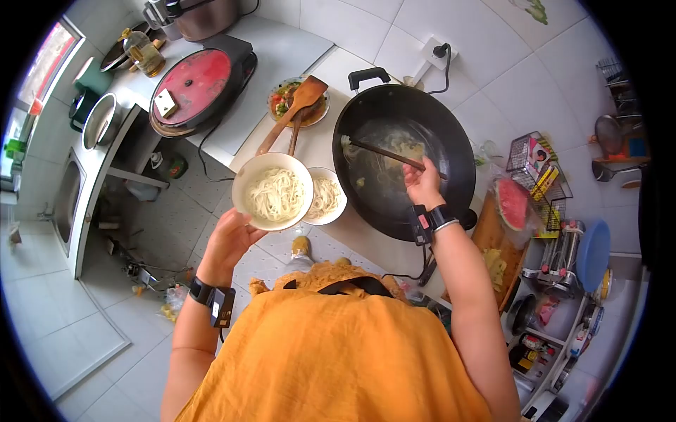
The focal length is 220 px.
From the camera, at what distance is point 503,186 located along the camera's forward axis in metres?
0.579

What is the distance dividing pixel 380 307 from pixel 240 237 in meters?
0.257

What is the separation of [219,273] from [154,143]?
41.71 inches

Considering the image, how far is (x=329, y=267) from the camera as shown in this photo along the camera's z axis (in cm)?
46.6

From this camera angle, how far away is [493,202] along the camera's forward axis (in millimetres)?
622

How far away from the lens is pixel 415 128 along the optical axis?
50.7 cm

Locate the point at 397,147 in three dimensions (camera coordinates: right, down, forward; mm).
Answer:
(178, -173, 503)

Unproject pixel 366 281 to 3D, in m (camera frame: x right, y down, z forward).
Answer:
(0.074, 0.120, 0.383)

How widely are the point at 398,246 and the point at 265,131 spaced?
513 mm

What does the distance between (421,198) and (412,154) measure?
0.181 meters

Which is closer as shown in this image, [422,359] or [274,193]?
[422,359]

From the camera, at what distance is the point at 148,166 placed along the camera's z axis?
0.886 meters

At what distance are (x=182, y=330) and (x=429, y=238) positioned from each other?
17.93 inches

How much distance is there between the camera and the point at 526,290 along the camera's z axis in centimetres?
58.2

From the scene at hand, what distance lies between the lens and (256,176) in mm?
359

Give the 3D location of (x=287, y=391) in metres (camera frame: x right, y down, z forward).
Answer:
(-0.035, 0.162, 0.148)

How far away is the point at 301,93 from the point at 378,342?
58.5 centimetres

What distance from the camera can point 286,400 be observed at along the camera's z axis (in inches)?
5.50

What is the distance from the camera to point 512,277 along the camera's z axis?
64.7 centimetres
